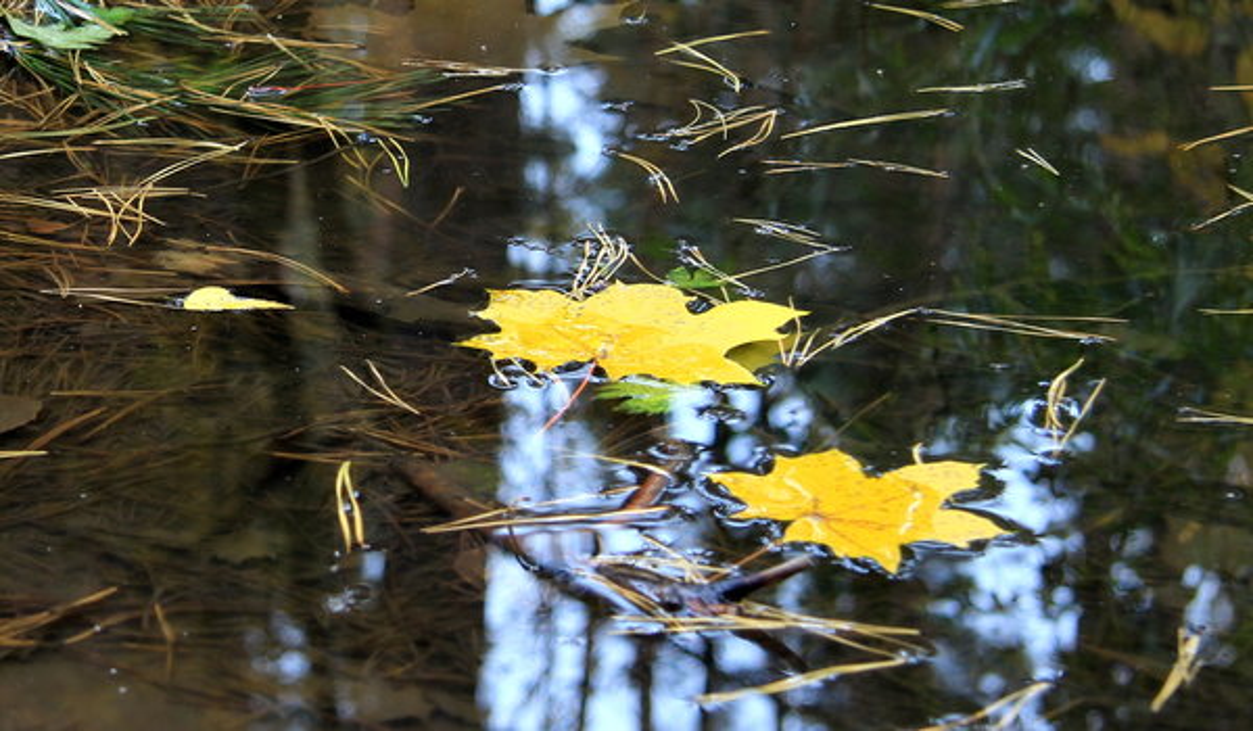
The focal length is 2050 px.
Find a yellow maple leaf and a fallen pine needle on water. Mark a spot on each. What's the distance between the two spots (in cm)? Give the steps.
Yellow maple leaf: at (629, 333), depth ≈ 77.8 cm
Fallen pine needle on water: at (802, 679), depth ≈ 64.9 cm
Offset in the image plane ≈ 12.4 cm
Depth offset = 77.8 − 64.9 = 12.9 cm
Total distance = √(offset in the image plane² + depth offset²) = √(12.4² + 12.9²) = 17.9 cm
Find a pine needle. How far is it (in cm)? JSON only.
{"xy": [976, 88], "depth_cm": 100.0}
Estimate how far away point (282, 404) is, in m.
0.744
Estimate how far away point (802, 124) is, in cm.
95.6
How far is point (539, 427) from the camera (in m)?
0.738
